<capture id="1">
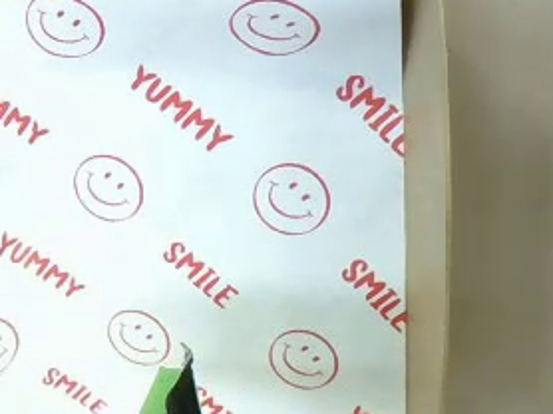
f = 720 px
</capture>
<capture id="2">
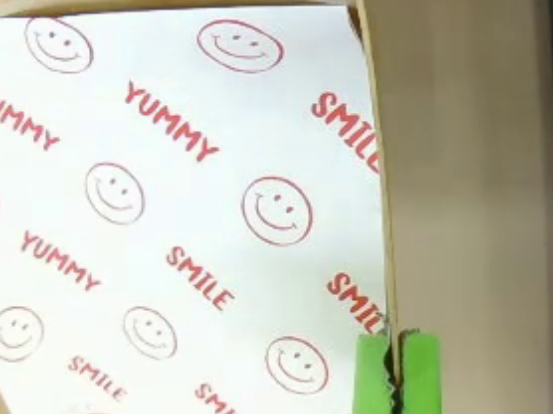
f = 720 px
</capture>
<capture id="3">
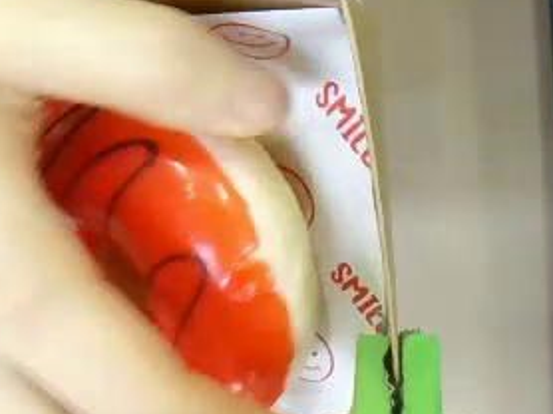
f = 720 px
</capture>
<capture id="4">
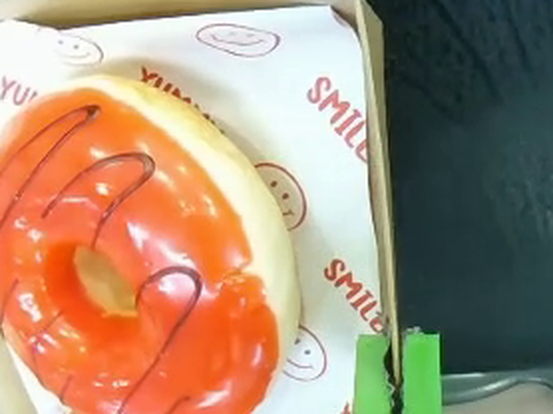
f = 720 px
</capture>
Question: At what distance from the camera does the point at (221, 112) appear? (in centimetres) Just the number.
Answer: 14.9

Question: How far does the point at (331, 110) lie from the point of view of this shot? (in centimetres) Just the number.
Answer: 14.3

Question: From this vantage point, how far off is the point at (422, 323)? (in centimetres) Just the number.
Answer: 22.3

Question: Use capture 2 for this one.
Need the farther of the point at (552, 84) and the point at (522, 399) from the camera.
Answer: point at (522, 399)

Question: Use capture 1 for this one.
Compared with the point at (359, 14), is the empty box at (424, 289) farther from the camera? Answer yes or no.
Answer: yes

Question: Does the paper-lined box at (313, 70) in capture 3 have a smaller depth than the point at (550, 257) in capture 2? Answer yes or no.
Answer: yes

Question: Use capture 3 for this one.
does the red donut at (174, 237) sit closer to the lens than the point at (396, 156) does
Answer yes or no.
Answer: yes

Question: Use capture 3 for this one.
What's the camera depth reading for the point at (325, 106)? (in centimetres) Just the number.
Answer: 14.5

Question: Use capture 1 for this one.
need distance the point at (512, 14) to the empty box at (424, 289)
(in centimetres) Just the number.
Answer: 6.4

